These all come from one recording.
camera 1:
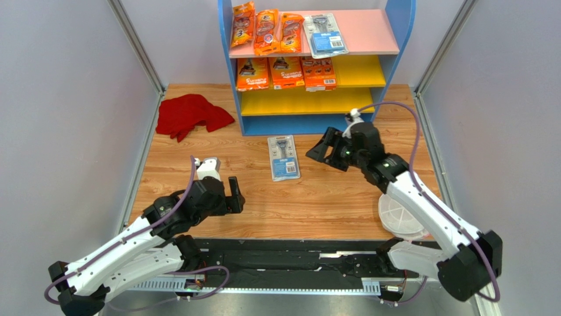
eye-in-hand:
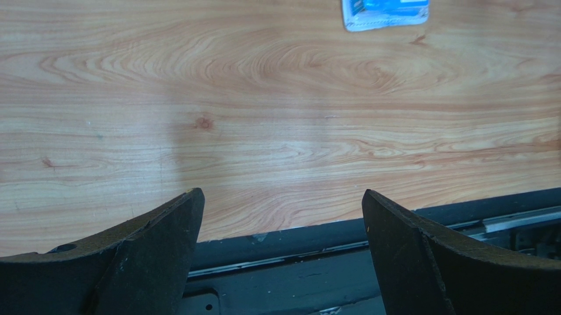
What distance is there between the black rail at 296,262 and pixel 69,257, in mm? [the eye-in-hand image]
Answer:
About 272 mm.
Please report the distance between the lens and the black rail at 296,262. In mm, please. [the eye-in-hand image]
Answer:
About 312 mm.
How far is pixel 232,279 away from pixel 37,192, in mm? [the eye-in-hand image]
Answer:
About 189 mm.
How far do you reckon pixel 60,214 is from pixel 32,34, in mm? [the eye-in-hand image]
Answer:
About 149 mm.
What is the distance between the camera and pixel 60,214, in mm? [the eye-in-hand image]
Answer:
About 241 mm.
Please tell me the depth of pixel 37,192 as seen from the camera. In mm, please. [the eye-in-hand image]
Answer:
About 234 mm.
